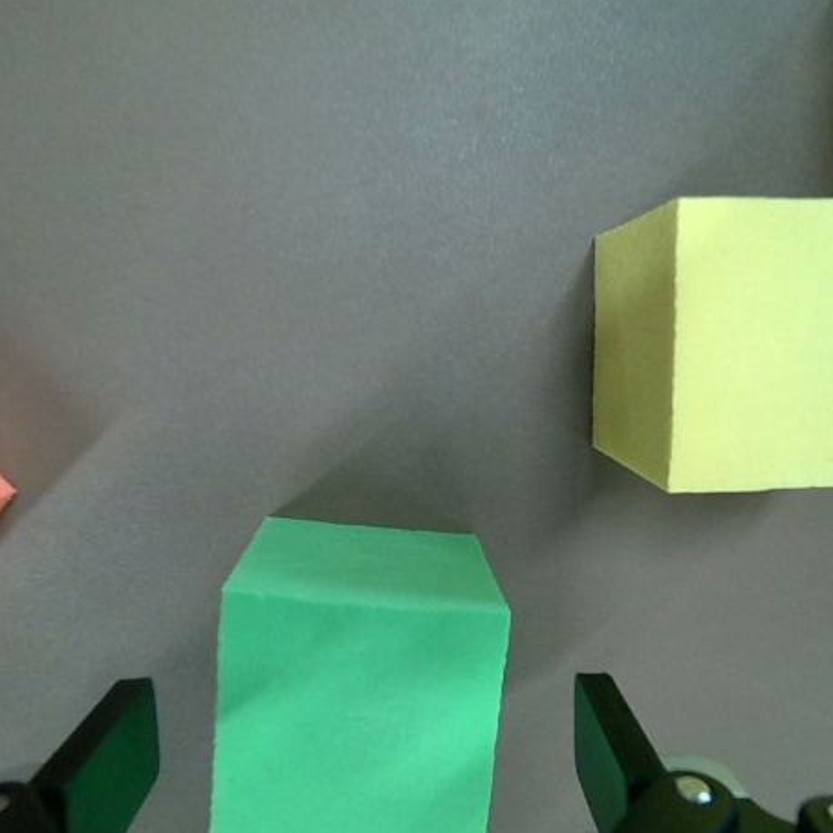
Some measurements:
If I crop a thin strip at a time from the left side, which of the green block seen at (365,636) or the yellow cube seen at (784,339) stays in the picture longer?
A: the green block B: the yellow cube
B
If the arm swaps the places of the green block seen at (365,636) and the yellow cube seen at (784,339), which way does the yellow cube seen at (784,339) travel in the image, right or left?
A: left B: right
A
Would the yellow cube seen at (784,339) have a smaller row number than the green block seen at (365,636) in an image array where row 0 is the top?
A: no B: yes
B
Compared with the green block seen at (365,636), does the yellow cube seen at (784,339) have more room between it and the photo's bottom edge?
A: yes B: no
A
